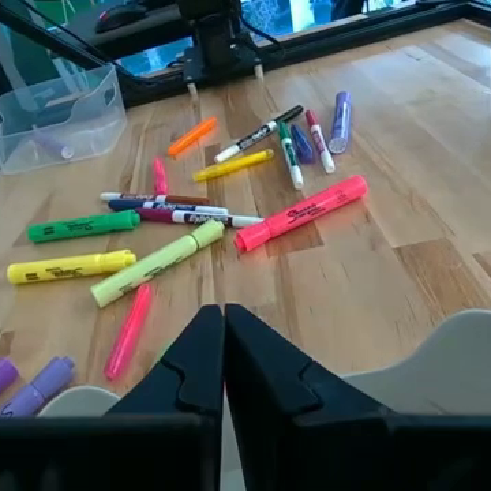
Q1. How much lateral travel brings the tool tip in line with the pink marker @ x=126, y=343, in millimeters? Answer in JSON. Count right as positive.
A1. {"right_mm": -51}

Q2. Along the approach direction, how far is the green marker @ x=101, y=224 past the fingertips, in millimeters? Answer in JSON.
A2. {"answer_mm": 315}

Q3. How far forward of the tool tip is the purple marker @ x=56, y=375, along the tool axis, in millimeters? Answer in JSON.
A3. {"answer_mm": 144}

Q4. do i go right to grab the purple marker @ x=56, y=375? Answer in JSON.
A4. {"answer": false}

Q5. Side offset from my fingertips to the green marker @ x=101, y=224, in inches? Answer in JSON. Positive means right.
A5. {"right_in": -4}

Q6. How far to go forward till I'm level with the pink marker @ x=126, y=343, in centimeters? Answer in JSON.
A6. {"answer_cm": 17}

